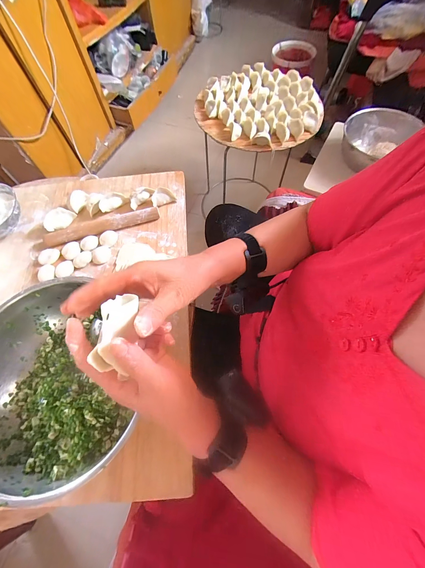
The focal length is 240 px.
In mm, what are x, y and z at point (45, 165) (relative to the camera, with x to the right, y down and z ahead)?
(-730, -514, 1044)

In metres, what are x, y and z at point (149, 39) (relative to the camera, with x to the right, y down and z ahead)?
(-0.357, -1.392, 1.366)

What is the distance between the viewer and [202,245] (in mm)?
1114

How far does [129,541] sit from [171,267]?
0.483 m

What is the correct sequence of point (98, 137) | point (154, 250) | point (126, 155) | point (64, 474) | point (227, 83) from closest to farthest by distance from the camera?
point (64, 474), point (154, 250), point (227, 83), point (98, 137), point (126, 155)

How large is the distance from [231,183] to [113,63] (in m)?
0.867

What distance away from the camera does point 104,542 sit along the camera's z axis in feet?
2.237

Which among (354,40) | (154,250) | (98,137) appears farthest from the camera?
(98,137)

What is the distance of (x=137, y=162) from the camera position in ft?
4.967

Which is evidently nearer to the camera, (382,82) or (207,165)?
(382,82)

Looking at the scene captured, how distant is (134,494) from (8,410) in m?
0.237

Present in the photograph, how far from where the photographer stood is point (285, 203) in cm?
69.1

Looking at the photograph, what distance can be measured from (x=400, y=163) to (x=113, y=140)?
1.555 metres

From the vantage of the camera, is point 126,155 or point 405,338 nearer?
point 405,338

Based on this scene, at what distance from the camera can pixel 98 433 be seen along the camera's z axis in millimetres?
316

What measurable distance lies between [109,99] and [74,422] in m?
1.557

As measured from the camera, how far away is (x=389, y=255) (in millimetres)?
206

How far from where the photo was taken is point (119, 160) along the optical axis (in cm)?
144.3

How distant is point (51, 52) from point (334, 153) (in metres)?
1.155

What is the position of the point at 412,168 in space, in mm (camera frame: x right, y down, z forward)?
(170, -98, 203)

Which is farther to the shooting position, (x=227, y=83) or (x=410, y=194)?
(x=227, y=83)

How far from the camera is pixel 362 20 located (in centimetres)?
87.1

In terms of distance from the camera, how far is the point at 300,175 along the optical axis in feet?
4.488
